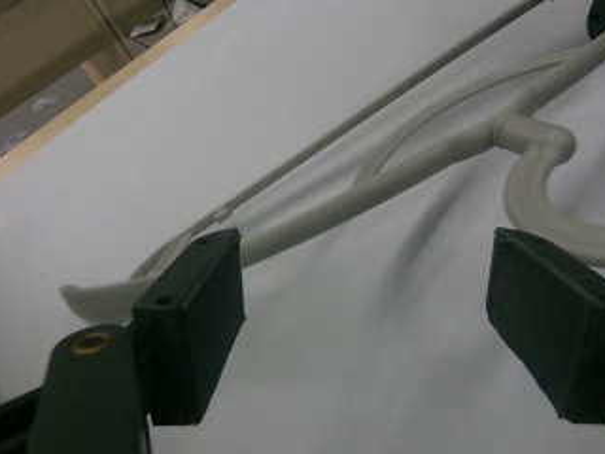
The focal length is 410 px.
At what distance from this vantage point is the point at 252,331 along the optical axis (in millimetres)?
204

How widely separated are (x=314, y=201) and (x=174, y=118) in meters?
0.180

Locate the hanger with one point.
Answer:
(388, 180)

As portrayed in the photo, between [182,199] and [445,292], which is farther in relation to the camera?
[182,199]

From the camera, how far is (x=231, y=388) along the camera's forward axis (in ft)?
0.620

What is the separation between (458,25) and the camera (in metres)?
0.323

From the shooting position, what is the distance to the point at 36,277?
0.283 meters

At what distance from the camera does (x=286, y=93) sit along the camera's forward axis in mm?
334

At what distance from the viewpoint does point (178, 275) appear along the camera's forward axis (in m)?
0.083

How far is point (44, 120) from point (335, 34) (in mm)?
2081

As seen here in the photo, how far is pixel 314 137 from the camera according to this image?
11.34 inches

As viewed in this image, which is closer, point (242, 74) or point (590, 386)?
point (590, 386)

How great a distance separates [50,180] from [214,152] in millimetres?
154

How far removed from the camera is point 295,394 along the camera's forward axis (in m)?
0.178

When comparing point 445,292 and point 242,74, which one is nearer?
point 445,292

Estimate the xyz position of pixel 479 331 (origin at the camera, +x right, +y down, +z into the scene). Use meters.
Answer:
(0.076, 0.045, 0.169)

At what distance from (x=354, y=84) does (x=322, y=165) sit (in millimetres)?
90

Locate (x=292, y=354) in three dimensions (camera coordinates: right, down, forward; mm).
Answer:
(-4, 59, 190)
